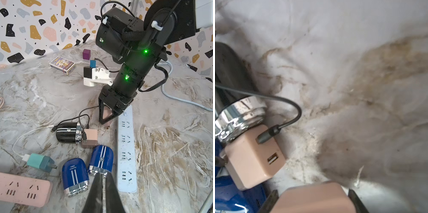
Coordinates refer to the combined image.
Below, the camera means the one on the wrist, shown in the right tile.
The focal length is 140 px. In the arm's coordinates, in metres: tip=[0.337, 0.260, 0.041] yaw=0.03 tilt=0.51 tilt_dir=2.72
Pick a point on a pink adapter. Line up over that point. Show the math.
Pink adapter: at (311, 204)
Spot straight below the gripper: (327, 176)
Gap right in the image ≈ 0.012 m, after correcting for the viewing angle (in raw pixels, the point is left of the landing spot)
Gap up in the image ≈ 0.022 m, after correcting for the viewing angle (in raw pixels, the point is below the landing spot)
Image right, in the arm's axes = (cos(yaw), sin(yaw)) = (cos(0.03), sin(0.03)) = (1.000, 0.030)
Image up, in the arm's axes = (-sin(yaw), cos(yaw)) = (-0.030, 1.000)
Move = gap right × image right + gap up × image up = 0.012 × (1.000, 0.030) + 0.022 × (-0.030, 1.000) = (0.011, 0.022) m
New position = tip + move = (0.337, 0.260) + (0.011, 0.022) = (0.348, 0.282) m
Length of the move = √(0.011² + 0.022²) = 0.025 m
Lined up already (within 0.02 m)? 0.025 ≥ 0.02, so no
